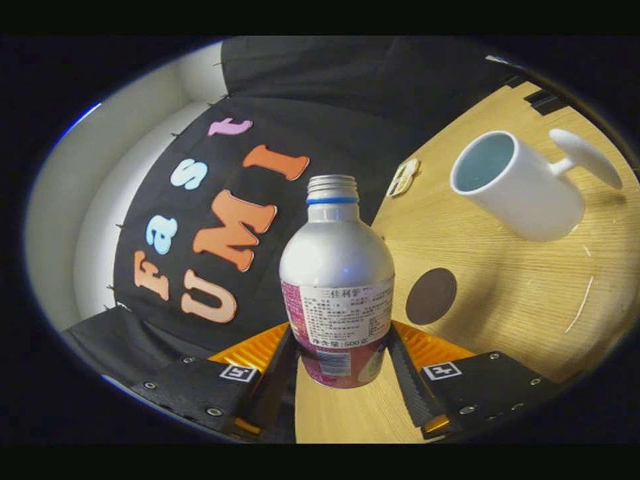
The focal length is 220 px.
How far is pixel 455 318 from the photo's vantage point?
178 mm

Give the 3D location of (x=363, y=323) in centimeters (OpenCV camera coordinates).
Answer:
(2.2, 4.9, 10.3)

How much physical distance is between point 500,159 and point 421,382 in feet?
0.610

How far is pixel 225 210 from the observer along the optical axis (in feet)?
2.400

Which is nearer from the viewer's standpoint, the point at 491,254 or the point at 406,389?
the point at 406,389

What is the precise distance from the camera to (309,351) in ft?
0.375

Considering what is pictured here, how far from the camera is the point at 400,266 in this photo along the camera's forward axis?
14.24 inches

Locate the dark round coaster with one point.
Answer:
(431, 295)

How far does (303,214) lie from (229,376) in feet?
2.272

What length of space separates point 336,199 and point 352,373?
11.7cm

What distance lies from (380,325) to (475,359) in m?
0.058

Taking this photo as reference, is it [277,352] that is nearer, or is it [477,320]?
[277,352]

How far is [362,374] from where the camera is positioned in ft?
0.367

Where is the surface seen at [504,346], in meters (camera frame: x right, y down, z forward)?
(0.146, 0.096, 0.106)

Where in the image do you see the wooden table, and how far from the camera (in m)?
(501, 300), 0.132 m

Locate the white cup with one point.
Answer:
[519,187]

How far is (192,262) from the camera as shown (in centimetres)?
73.0

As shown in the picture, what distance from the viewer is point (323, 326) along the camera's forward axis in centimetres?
10.4

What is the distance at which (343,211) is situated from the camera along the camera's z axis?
11.0 centimetres

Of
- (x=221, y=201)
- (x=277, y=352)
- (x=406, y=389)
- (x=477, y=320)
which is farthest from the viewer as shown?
(x=221, y=201)
